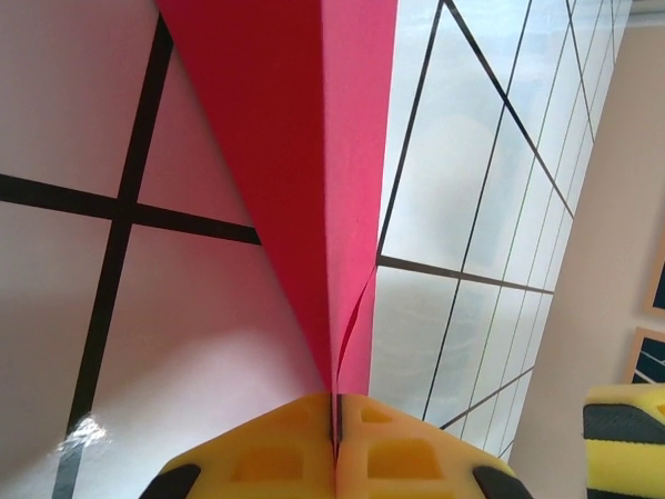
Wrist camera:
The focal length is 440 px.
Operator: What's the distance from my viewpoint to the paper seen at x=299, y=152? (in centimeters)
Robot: Somewhere near 9.6 cm.
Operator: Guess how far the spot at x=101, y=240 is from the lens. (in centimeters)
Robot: 7.8 cm from the camera.
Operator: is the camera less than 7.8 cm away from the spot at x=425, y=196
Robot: No.
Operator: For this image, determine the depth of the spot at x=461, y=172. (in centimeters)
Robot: The spot at x=461, y=172 sits about 21.3 cm away.
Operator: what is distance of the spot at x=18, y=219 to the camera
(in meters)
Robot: The camera is 0.067 m from the spot at x=18, y=219.
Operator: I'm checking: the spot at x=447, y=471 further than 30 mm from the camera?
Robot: Yes.
